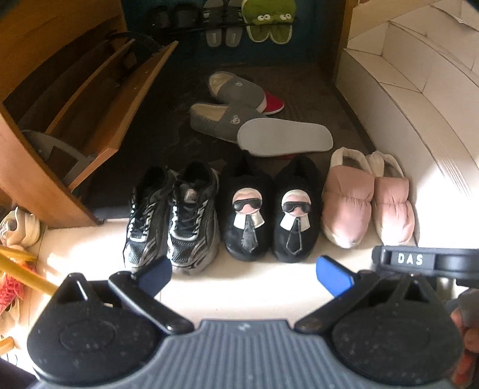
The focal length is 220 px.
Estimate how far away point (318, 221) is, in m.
0.426
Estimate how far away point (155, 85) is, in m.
0.831
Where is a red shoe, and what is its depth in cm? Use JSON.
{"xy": [275, 104], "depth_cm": 64.8}
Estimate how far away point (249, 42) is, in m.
0.833
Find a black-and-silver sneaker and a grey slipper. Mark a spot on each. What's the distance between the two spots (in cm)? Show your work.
Black-and-silver sneaker: at (193, 231), depth ≈ 41.0 cm
Grey slipper: at (221, 122), depth ≈ 56.0 cm
Difference in the image plane ≈ 27.2 cm
Depth difference = 56.0 − 41.0 = 15.0 cm
Straight-line distance = √(difference in the image plane² + depth difference²) = √(27.2² + 15.0²) = 31.1 cm
